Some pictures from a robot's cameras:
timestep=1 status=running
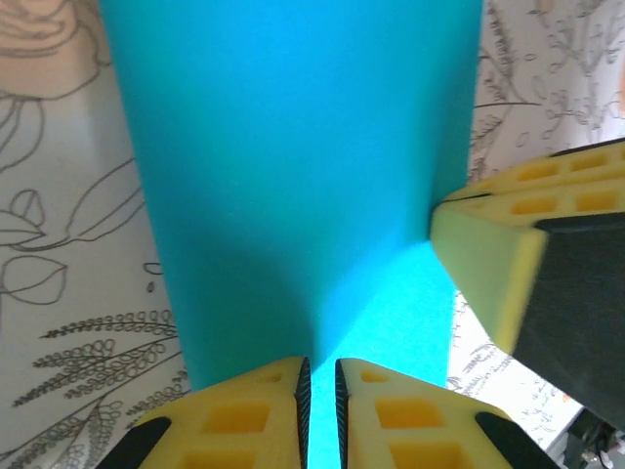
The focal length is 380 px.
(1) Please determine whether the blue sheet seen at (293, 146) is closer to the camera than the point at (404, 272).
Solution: Yes.
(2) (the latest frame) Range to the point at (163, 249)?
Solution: Approximately 7.3 cm.
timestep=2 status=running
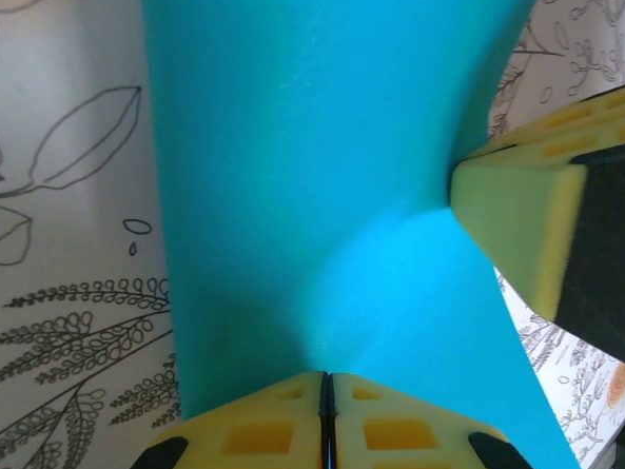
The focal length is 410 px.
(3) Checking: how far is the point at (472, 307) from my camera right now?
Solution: Approximately 12.2 cm.
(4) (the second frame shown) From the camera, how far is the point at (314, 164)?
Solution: Approximately 7.9 cm.
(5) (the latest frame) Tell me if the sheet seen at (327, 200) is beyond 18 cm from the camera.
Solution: No.
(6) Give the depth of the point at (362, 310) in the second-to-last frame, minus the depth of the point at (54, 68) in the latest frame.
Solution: 5.2 cm.
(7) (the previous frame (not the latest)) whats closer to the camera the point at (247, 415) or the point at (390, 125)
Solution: The point at (247, 415).
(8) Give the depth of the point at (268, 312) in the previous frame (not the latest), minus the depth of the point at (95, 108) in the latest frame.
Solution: 2.8 cm.
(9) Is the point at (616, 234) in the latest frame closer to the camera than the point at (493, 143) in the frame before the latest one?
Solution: Yes.
